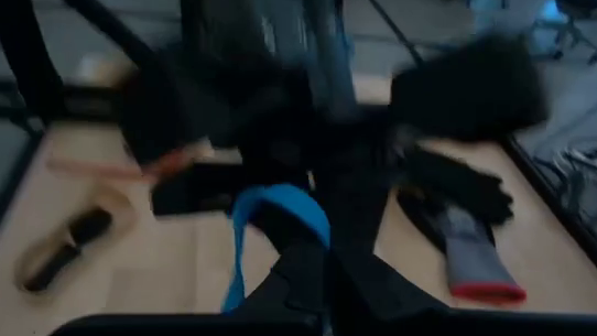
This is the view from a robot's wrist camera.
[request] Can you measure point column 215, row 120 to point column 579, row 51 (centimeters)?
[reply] ~403.6 centimeters.
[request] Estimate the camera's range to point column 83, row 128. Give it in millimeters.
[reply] ~487 millimeters.
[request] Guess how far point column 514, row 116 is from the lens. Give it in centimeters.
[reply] ~10.7 centimeters.
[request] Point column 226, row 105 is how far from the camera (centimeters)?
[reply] ~11.4 centimeters.
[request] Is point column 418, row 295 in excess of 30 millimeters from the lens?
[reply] Yes.
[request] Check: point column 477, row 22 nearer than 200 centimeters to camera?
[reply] No.
